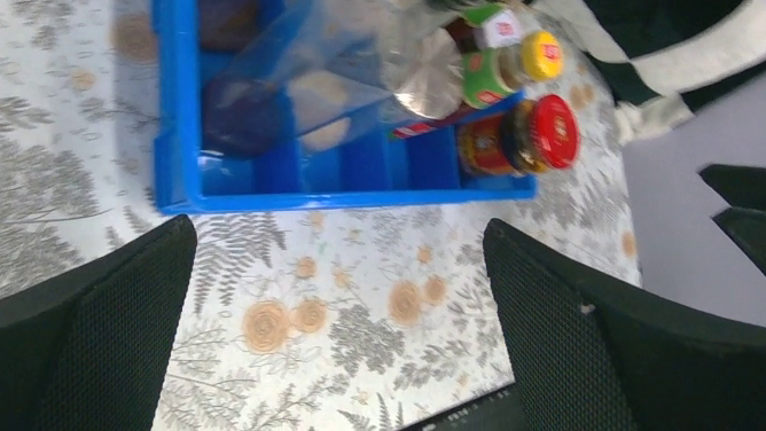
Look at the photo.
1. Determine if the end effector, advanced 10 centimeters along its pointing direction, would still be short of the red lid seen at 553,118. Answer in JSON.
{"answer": true}
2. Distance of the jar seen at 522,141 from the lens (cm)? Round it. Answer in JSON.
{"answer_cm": 41}
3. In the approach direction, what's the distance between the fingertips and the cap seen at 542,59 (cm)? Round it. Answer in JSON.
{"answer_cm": 17}
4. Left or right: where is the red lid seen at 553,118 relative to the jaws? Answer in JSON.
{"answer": "right"}
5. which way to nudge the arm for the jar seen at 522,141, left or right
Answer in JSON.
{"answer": "right"}
